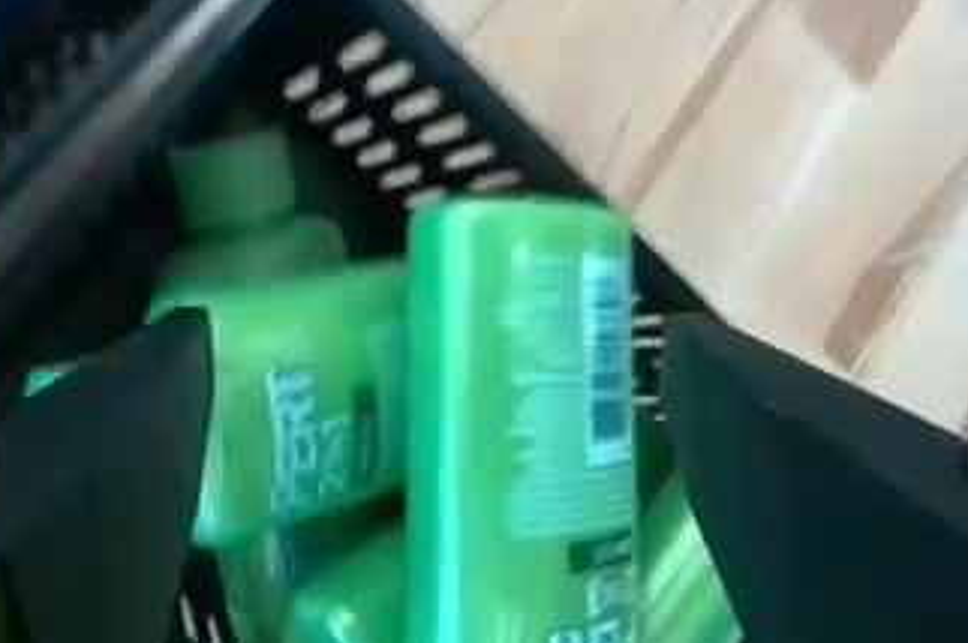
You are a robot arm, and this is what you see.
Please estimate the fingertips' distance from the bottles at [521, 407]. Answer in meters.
0.040

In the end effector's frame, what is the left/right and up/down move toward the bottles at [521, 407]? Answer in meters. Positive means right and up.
[0.015, -0.022]

